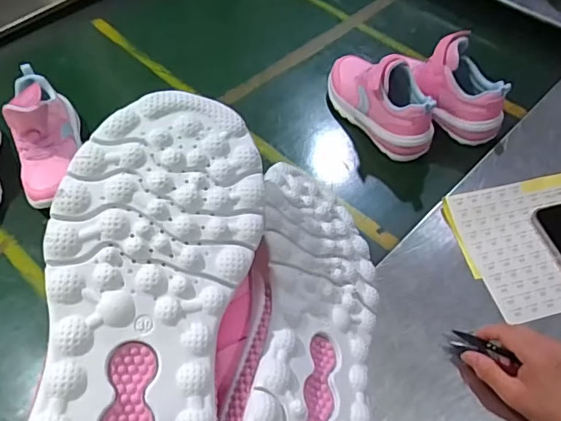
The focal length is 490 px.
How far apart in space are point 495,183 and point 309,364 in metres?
0.47

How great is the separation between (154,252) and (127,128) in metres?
0.06

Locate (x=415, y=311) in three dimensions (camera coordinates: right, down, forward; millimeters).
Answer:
(151, 113, 551)

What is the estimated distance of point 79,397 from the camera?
190 millimetres

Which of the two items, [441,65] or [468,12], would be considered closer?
[441,65]

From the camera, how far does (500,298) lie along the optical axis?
0.54m

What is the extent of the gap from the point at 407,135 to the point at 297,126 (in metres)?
0.17

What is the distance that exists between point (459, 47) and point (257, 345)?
1.879ft

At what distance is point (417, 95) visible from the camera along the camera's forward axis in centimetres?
67.0

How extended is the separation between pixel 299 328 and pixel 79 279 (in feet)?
0.36

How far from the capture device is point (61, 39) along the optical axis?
0.86 metres

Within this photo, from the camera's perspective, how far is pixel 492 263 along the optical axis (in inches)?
22.19

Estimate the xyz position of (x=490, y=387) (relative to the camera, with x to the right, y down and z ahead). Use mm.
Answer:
(203, 172, 478)

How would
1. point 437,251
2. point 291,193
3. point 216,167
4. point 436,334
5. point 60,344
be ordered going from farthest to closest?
point 437,251, point 436,334, point 291,193, point 216,167, point 60,344

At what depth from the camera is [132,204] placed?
0.22 m

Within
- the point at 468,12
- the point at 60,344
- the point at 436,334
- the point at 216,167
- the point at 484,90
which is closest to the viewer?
the point at 60,344

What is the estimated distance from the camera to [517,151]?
654mm

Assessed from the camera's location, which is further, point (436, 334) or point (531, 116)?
point (531, 116)

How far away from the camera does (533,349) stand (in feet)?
1.51

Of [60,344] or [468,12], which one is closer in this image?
[60,344]

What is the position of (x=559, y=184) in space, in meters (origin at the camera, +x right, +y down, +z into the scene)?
(0.343, -0.032, 0.606)

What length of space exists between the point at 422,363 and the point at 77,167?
0.42 metres

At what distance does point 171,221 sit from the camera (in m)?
0.22
